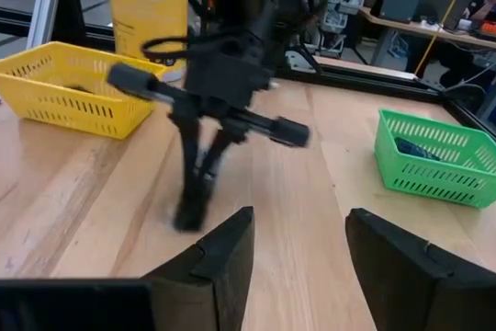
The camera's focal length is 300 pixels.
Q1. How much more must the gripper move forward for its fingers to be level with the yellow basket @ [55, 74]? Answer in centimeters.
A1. 30.9

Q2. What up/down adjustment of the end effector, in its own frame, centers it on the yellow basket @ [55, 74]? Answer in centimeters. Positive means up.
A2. 3.4

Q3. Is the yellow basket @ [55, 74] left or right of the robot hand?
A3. left

